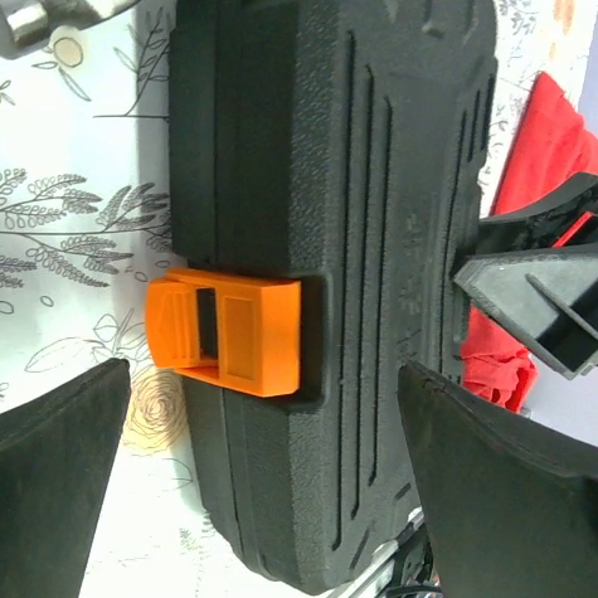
fingertip-to-red cloth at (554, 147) distance (inches): 16.7
sideways offset of the black tool case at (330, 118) from fingertips (inches): right 0.8
the black tool case forward offset from the fingertips along the gripper's pointing direction (inches): 1.8
